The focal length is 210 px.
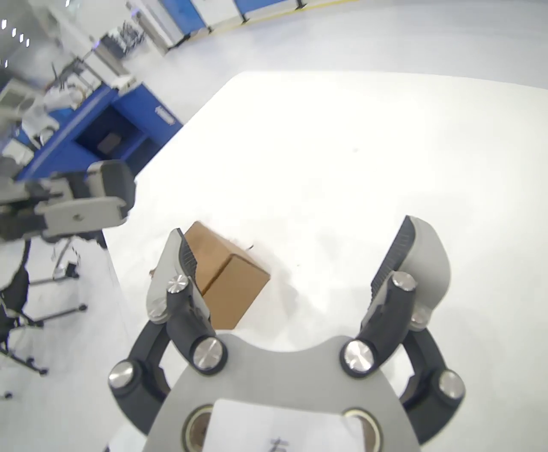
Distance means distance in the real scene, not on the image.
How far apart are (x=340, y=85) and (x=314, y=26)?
2800 millimetres

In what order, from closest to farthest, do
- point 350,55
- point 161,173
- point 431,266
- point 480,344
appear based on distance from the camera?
point 431,266
point 480,344
point 161,173
point 350,55

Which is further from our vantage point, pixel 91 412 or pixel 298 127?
pixel 91 412

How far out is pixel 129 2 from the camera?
336.8cm

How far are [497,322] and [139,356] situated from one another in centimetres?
24.7

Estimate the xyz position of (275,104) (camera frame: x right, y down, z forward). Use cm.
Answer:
(-1.9, -24.2, 44.7)

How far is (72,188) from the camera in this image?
18.1 cm

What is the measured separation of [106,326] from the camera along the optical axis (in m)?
1.24

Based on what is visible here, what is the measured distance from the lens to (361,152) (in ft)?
0.97

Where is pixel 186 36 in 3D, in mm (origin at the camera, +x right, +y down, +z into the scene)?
(-2077, -3736, 4040)

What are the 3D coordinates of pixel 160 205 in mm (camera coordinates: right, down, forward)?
(-268, -20, 429)

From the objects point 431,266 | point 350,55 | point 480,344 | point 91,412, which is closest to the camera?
point 431,266

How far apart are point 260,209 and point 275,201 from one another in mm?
27

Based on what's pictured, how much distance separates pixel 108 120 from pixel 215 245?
121.0cm

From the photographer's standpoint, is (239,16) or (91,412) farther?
(239,16)

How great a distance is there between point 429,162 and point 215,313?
0.988ft

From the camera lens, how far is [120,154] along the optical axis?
3.318 ft

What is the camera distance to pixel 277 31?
8.886 feet

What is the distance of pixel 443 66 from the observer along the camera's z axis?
129.4 cm

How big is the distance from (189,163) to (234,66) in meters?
2.76

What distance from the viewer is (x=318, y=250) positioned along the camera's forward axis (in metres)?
0.25

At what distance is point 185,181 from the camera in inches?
17.25

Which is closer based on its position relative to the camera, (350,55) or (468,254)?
(468,254)
